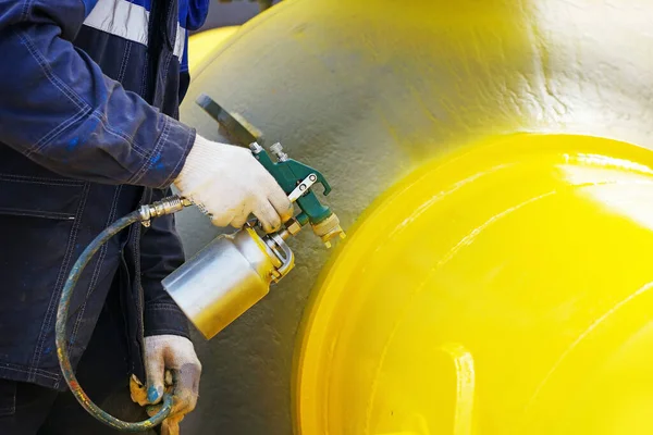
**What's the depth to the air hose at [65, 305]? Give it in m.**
About 1.420 m

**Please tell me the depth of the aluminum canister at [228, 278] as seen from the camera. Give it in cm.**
About 144.3 cm

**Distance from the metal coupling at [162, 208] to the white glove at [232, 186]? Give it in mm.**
About 96 mm

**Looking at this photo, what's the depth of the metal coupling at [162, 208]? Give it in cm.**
About 145.5 cm

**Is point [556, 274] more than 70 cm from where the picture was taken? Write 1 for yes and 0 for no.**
1

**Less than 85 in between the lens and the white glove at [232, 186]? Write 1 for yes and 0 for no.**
1

